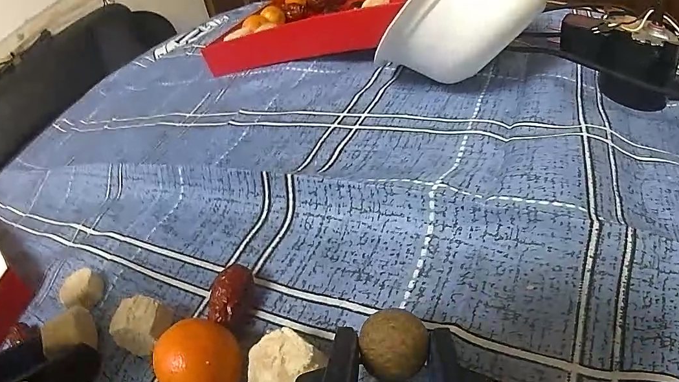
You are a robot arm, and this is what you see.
Query: For the red date at column 228, row 295, the stationary target, which direction must the red box at column 350, row 30 be moved horizontally in the image?
Result: left
Query: Is the 3 cm finger gap wide enough to fit the small brown ball at column 393, row 337?
Result: Yes.
Query: To bring the small brown ball at column 393, row 337 to the red date at column 228, row 295, should the robot move it toward the left or the right side of the image?
Result: left
